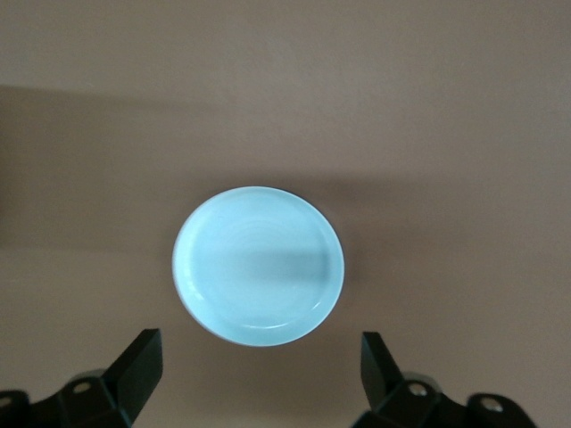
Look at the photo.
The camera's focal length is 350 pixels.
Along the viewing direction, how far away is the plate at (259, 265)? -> roughly 0.39 metres
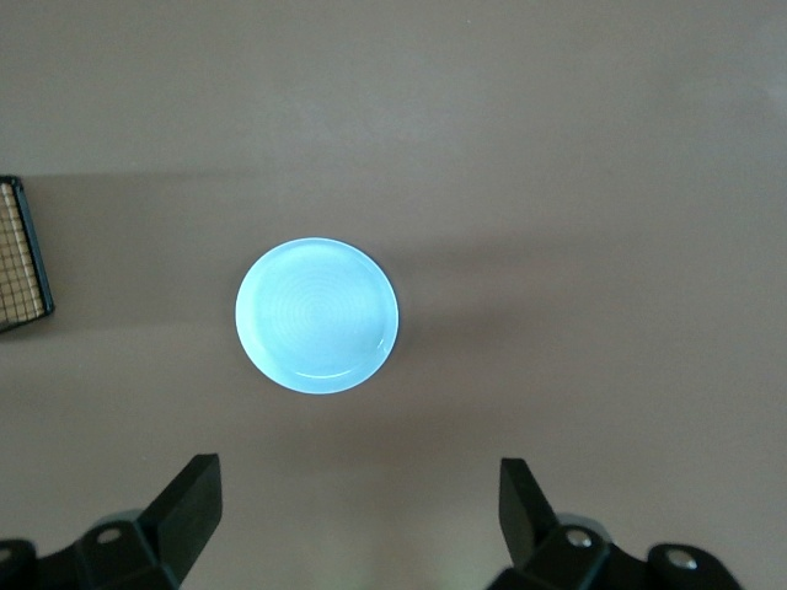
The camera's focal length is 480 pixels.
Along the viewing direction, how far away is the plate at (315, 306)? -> roughly 0.56 metres
